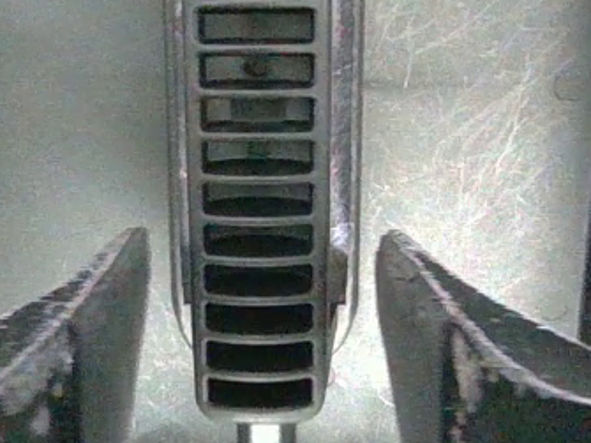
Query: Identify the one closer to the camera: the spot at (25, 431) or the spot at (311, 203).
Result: the spot at (25, 431)
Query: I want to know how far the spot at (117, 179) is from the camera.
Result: 18.2 cm
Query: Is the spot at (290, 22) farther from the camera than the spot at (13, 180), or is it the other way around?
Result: the spot at (13, 180)
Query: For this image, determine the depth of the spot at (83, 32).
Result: 17.1 cm
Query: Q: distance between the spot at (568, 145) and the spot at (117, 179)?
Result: 11.9 cm
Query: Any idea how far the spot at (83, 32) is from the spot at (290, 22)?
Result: 7.3 cm
